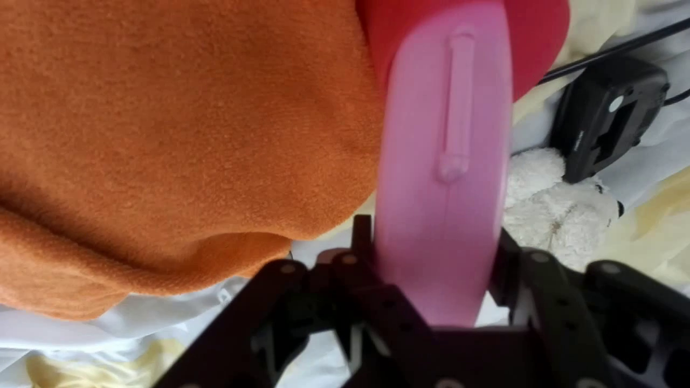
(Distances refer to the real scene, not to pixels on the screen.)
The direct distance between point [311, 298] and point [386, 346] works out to 3.8 centimetres.
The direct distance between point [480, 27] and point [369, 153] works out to 10.7 centimetres.
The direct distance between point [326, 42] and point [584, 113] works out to 21.6 centimetres.
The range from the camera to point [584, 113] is 28.3 centimetres.
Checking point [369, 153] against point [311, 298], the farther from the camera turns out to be point [369, 153].
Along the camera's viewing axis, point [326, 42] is 16.1 centimetres out.
